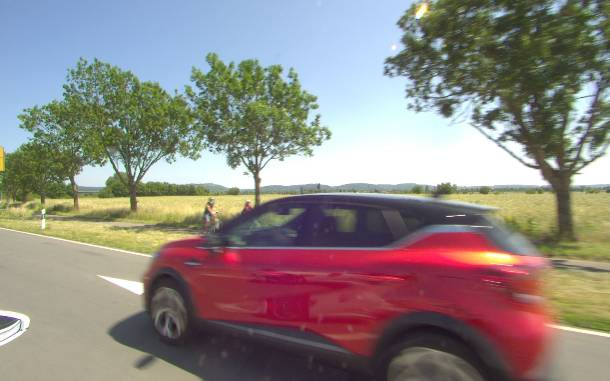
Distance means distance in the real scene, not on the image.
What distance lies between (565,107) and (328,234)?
34.5 ft

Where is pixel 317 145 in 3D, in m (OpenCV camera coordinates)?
(0.79, -3.16, 20.16)

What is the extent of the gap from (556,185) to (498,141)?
2532mm

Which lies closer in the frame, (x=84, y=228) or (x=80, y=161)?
(x=84, y=228)

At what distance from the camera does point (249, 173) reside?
1899 cm

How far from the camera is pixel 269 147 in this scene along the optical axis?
63.5ft

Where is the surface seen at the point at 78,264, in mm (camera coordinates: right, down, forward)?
(-5229, 1511, 7197)

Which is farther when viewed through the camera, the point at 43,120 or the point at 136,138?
the point at 43,120

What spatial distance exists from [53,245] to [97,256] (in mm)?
3081

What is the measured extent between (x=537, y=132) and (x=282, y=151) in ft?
42.2

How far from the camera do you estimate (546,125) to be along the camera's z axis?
33.4 ft

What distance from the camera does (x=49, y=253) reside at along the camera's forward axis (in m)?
8.55

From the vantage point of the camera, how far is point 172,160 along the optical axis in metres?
31.3

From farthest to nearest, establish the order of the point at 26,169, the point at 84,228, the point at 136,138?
the point at 26,169, the point at 136,138, the point at 84,228

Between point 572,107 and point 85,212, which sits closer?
point 572,107

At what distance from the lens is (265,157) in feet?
63.5

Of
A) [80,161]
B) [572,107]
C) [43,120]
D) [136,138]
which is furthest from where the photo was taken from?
[80,161]

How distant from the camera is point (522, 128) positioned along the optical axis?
10.7 metres

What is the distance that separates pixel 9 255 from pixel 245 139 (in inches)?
374

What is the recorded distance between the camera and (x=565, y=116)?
10006 millimetres

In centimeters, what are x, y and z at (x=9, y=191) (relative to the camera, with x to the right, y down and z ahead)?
(-6980, -117, 7347)

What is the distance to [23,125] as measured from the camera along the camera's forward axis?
109 feet

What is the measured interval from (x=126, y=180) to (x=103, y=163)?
688 inches
